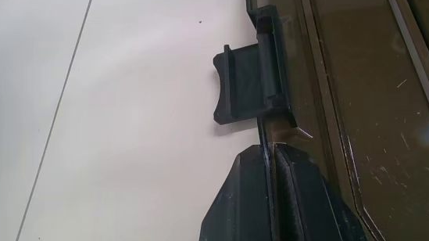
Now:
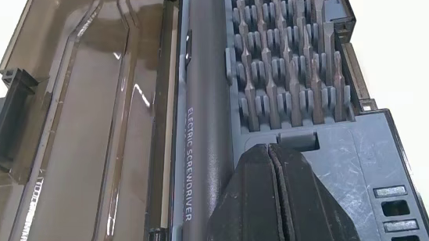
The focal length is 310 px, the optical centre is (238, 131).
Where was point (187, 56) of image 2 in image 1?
out of view
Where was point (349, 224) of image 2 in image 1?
on the gripper
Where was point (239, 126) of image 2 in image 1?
out of view
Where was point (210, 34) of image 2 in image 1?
out of view
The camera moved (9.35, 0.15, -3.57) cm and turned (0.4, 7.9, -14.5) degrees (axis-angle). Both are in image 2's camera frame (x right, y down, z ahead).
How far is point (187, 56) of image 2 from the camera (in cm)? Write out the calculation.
Same point in image 1: out of view, so can't triangulate
Depth by eye ≈ 12.3 cm
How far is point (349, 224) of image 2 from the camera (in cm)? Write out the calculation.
Same point in image 1: it moves with the camera, so can't triangulate
Depth by eye ≈ 6.3 cm
